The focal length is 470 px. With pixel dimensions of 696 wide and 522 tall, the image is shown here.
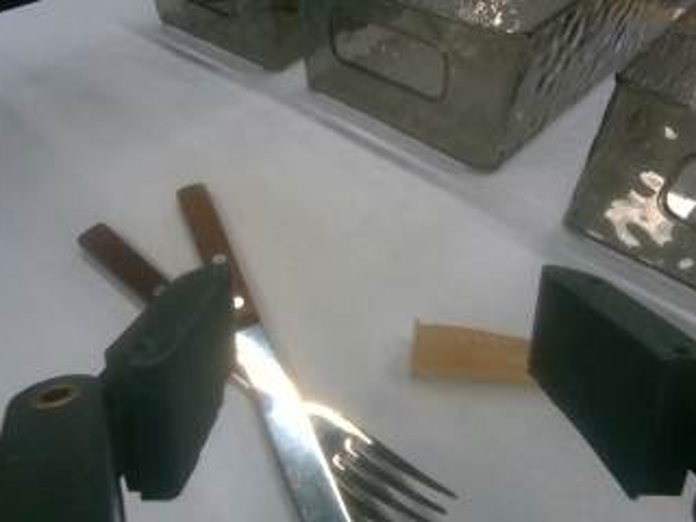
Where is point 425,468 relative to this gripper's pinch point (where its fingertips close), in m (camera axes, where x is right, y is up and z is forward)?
(0.019, -0.065, 0.050)

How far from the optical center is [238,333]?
0.195 meters

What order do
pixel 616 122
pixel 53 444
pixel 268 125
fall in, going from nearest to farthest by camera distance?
pixel 53 444, pixel 616 122, pixel 268 125

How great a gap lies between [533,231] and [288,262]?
4.75 inches

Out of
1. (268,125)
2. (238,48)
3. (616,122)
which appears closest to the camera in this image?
(616,122)

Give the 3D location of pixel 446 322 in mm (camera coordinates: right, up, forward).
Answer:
(42, -26, 200)

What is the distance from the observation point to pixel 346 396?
180mm

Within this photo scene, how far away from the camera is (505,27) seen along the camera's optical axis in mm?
377

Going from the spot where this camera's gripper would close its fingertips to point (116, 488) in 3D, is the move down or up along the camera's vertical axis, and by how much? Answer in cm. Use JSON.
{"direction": "down", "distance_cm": 1.8}

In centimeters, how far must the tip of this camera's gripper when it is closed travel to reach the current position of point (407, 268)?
11.0

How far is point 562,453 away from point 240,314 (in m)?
0.130

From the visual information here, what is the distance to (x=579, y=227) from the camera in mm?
226

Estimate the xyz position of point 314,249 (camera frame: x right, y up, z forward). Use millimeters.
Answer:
(-16, 6, 231)

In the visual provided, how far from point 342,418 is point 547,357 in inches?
3.82

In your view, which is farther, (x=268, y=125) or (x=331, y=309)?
(x=268, y=125)

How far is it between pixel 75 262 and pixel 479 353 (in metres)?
0.194

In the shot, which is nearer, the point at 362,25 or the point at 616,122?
the point at 616,122

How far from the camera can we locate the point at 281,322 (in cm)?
20.3

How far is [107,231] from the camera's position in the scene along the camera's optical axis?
0.745 feet

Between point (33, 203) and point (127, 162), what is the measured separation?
5.5 cm

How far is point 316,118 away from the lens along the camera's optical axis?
30.5cm

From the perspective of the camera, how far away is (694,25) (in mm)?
230

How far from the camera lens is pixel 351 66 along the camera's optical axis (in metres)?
0.284

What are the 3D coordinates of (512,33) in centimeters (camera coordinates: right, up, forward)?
(7.1, 9.8, 20.4)

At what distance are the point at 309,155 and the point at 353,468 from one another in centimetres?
18.0

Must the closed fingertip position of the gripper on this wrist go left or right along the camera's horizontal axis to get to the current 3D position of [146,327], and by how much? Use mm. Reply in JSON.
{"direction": "left", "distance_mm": 38}

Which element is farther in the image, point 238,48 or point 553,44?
point 238,48
